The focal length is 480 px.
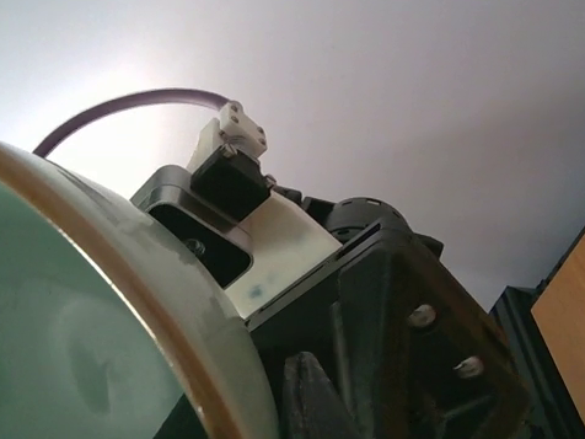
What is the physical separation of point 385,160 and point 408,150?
1.37 inches

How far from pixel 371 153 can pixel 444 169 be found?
0.10 meters

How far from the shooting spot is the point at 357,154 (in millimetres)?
704

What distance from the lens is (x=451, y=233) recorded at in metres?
0.74

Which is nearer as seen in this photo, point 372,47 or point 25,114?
point 372,47

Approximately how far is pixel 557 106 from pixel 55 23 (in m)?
0.71

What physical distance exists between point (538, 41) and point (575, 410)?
0.42 metres

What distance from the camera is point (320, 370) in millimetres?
81

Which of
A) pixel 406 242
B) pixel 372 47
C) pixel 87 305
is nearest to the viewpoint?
pixel 87 305

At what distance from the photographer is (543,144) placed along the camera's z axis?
656 millimetres

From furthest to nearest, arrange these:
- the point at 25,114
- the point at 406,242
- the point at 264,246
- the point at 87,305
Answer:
the point at 25,114
the point at 264,246
the point at 406,242
the point at 87,305

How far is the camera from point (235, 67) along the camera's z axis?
0.67m

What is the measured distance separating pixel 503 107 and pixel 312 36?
0.27 metres

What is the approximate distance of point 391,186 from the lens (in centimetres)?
71.9

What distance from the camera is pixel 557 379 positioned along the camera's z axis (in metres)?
0.59

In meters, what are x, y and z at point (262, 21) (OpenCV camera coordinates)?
(-0.040, -0.265, 0.635)

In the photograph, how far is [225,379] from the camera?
6.2 centimetres

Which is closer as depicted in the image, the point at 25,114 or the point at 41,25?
the point at 41,25

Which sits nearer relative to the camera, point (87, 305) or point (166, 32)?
point (87, 305)

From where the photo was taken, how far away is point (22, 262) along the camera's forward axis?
110mm

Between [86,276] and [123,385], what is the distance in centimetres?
3.0

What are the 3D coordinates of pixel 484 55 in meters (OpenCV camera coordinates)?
(0.241, -0.206, 0.616)

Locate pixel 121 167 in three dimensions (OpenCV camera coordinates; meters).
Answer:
(-0.283, -0.085, 0.772)
